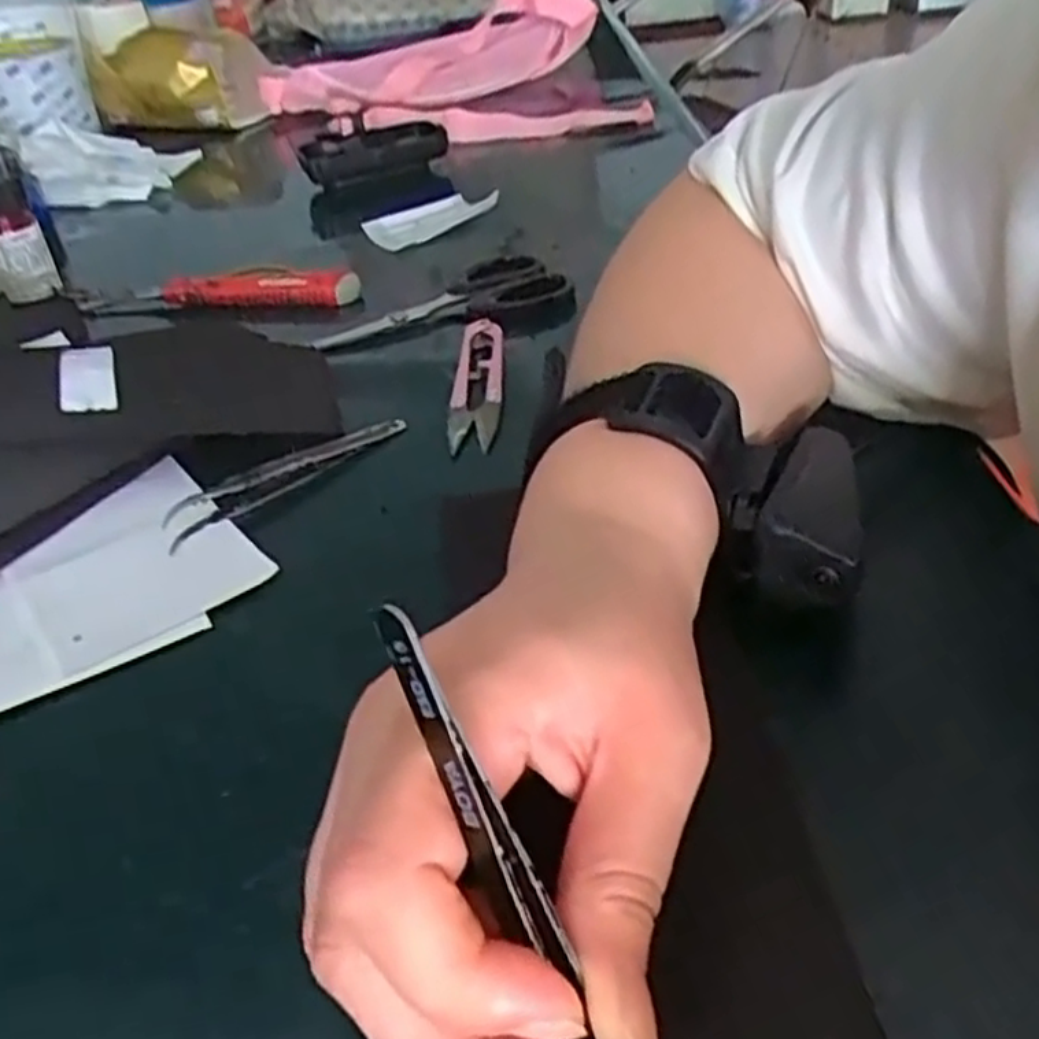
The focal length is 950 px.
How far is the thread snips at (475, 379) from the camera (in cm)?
43.2
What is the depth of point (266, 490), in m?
0.376
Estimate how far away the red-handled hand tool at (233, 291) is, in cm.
55.3
